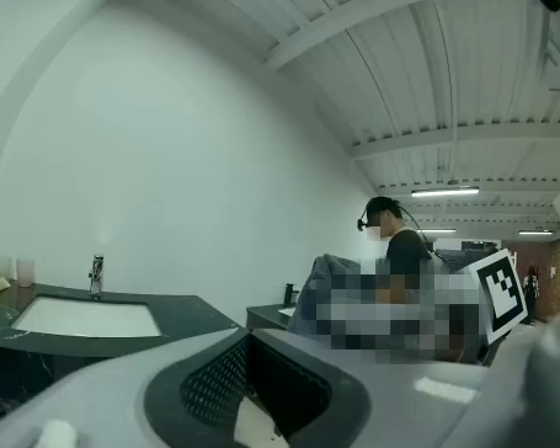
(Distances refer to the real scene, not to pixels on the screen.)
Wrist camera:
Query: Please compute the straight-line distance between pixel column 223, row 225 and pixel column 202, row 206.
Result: 6.7 in.
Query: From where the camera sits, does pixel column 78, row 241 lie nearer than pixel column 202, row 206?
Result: Yes.
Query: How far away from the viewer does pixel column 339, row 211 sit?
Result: 88.1 in.
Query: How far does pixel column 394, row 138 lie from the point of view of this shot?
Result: 90.4 in.
